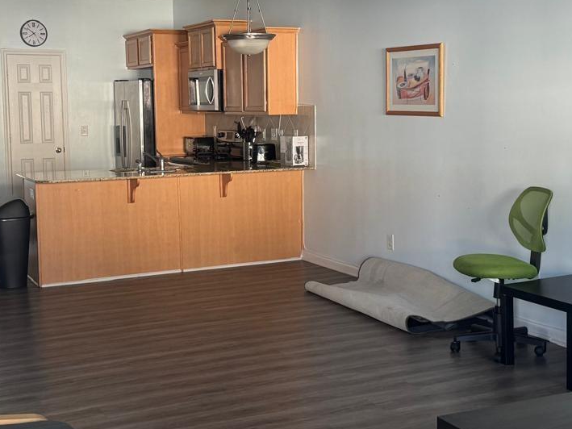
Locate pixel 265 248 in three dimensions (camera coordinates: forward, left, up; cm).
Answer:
(820, 20, -33)

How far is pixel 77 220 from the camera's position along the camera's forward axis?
7308 millimetres

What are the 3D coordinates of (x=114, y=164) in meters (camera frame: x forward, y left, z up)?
(10.79, 2.23, 0.64)

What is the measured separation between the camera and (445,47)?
6192 millimetres

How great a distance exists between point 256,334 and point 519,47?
2594mm

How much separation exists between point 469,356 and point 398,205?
1905 millimetres

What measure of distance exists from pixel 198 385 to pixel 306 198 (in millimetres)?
3812

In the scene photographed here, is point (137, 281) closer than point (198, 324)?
No

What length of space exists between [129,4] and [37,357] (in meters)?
6.66

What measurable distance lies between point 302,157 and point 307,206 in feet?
1.60

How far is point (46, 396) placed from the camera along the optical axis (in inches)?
178

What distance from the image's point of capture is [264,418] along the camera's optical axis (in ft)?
13.8

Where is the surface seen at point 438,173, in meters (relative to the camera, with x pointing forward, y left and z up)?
(6.38, -1.15, 0.31)

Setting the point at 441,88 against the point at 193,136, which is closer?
the point at 441,88

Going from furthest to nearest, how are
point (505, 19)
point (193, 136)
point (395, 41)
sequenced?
1. point (193, 136)
2. point (395, 41)
3. point (505, 19)

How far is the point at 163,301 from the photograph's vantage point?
6680mm

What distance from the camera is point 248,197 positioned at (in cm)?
805

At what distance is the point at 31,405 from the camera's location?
440cm

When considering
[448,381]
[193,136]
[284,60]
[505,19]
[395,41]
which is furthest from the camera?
[193,136]

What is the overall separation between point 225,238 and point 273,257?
57 centimetres

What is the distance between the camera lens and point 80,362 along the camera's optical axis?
5.12 metres

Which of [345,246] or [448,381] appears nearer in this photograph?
[448,381]

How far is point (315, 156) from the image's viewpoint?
8065mm
